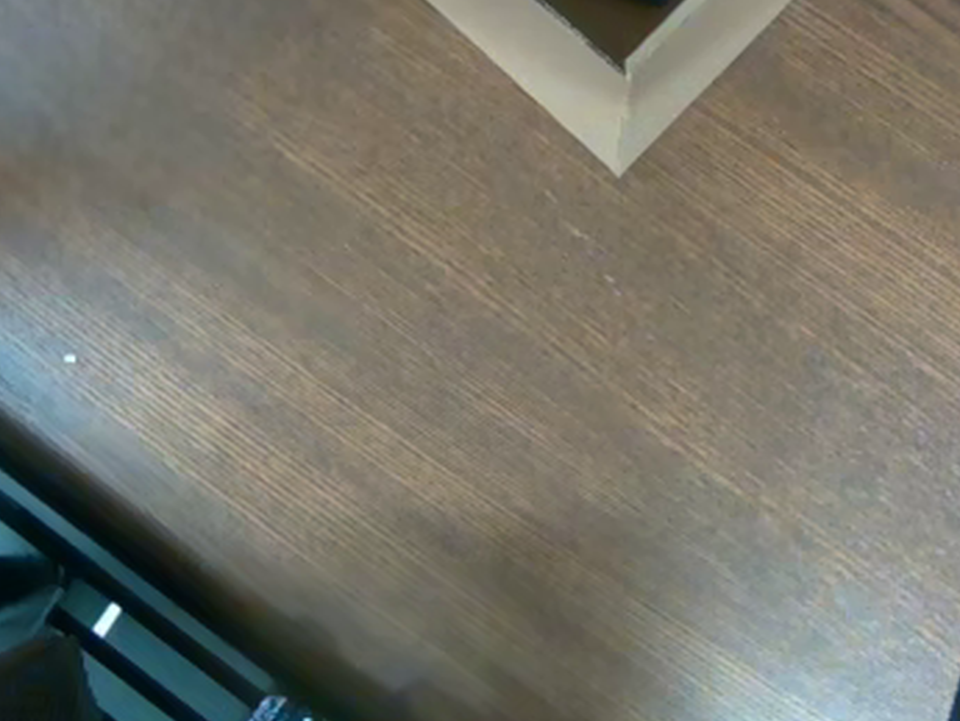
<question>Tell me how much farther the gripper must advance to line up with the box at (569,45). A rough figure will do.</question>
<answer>0.20 metres.</answer>
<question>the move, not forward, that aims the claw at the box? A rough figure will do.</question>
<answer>Right 0.01 metres, up 0.04 metres.</answer>
